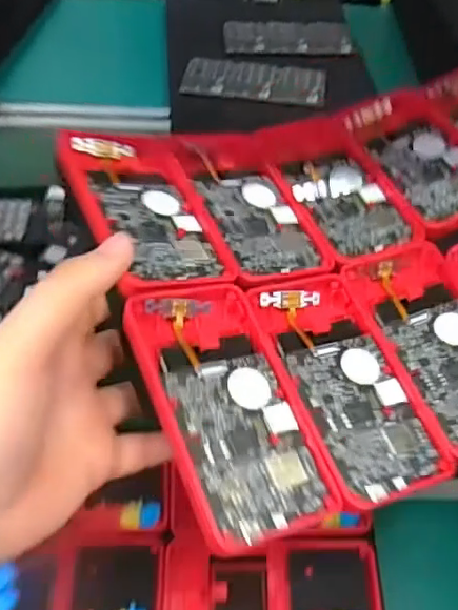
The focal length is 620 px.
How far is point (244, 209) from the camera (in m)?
0.352
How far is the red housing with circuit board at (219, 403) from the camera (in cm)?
27.4
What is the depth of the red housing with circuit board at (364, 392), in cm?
30.0
